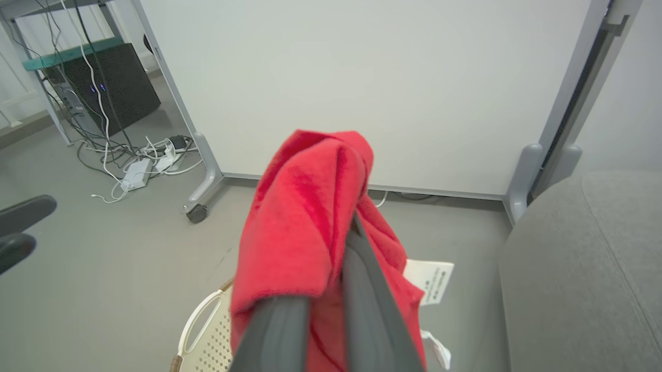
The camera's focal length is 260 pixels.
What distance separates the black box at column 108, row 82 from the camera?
Roughly 147.0 centimetres.
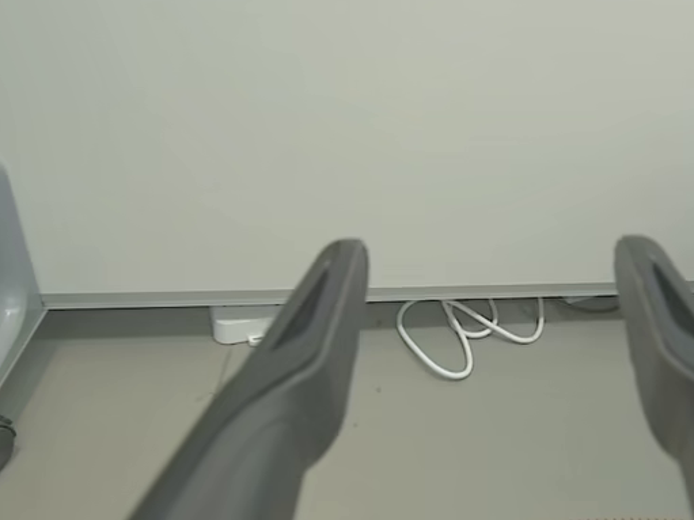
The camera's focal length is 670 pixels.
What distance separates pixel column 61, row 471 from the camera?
Roughly 72.4 centimetres.
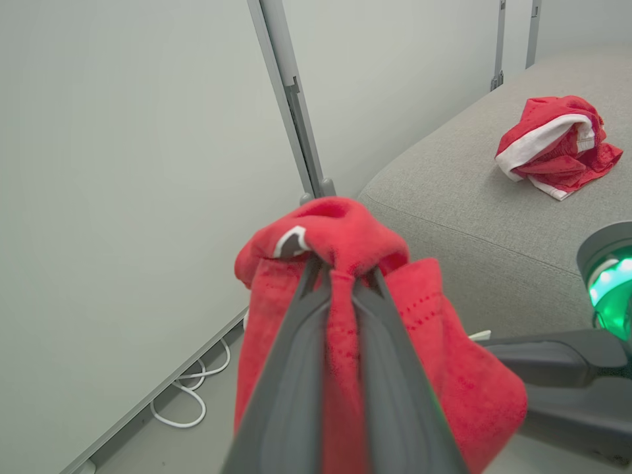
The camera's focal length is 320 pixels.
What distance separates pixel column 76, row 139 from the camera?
Roughly 47.5 centimetres.
